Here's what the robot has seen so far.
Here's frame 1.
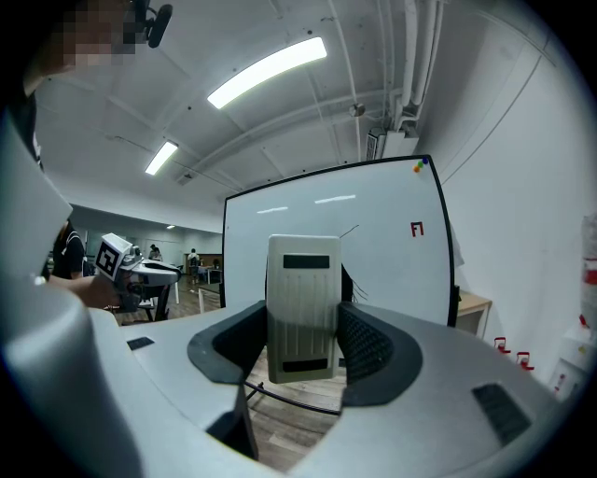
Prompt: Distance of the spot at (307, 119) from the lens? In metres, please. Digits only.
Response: 2.1

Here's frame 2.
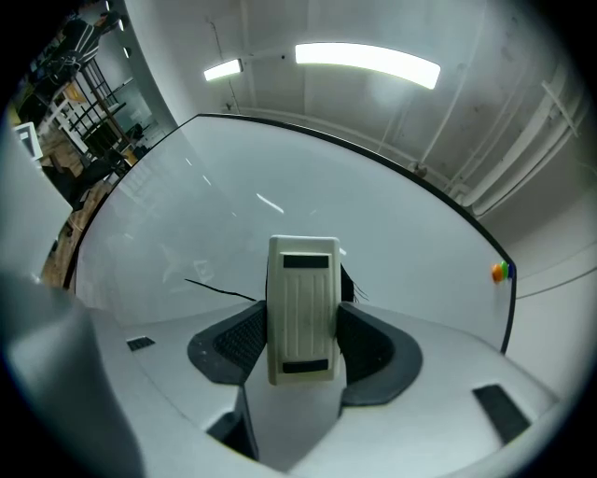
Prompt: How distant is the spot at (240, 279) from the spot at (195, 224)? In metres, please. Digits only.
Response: 0.1

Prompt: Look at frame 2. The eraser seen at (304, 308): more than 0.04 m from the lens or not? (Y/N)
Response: Y.

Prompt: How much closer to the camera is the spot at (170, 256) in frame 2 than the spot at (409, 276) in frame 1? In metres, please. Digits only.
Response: 0.3

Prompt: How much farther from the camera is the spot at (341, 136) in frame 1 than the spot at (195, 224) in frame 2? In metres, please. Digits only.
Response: 2.4

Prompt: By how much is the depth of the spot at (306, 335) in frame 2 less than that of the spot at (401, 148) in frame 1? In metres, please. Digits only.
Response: 1.7

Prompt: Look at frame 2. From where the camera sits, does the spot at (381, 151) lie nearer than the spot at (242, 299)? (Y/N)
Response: N.

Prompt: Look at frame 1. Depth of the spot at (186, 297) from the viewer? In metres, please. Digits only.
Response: 3.7

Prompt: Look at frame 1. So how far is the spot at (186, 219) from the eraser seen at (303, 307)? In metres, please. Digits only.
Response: 5.8

